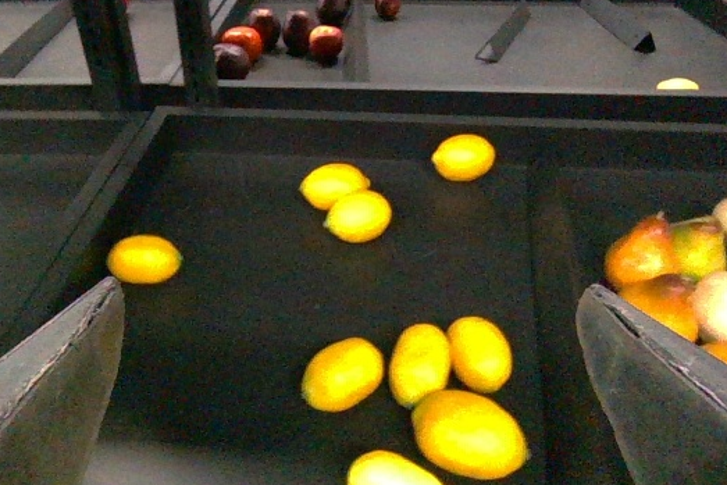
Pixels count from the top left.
Question: From this photo, how wide is the mango?
Answer: About 6.8 cm

Question: What depth does the camera see the mango at?
Answer: About 45.0 cm

